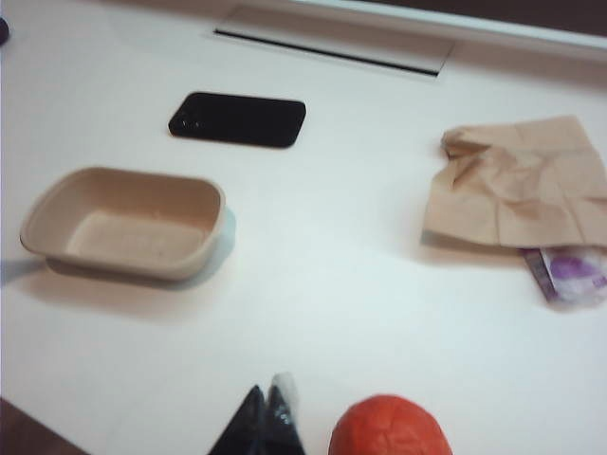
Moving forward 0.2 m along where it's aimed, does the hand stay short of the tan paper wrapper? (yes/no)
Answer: yes
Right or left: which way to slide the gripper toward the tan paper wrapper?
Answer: right
